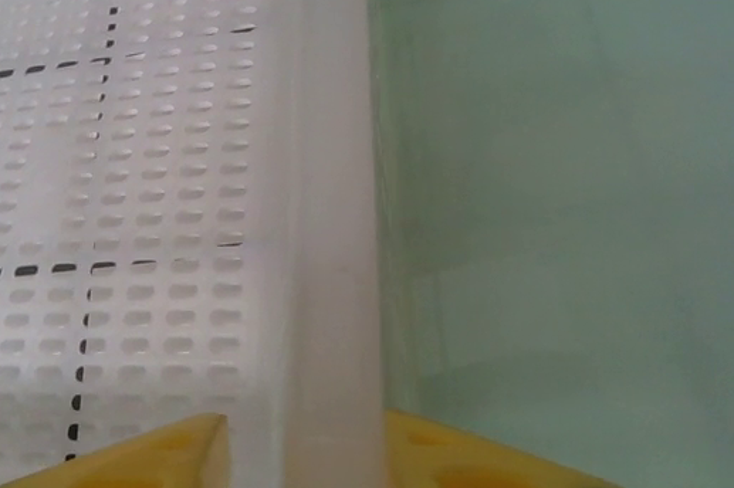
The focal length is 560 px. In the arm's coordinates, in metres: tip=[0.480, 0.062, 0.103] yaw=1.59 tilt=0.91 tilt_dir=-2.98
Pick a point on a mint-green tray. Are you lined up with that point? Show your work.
Mint-green tray: pixel (541, 170)
Going straight down, the gripper lands at: (348, 464)
Offset right in the picture ≈ 0.072 m
Offset up in the picture ≈ 0.092 m
Picture right, in the arm's axes = (cos(yaw), sin(yaw)) = (cos(1.59), sin(1.59)) = (-0.019, 1.000)
Picture up, in the arm's axes = (-sin(yaw), cos(yaw)) = (-1.000, -0.019)
Move = offset right × picture right + offset up × picture up = 0.072 × (-0.019, 1.000) + 0.092 × (-1.000, -0.019) = (-0.093, 0.070) m
New position = tip + move = (0.480, 0.062) + (-0.093, 0.070) = (0.387, 0.132) m
Length of the move = √((-0.093)² + 0.070²) = 0.116 m
Lined up (within 0.02 m)? 0.116 ≥ 0.02, so no
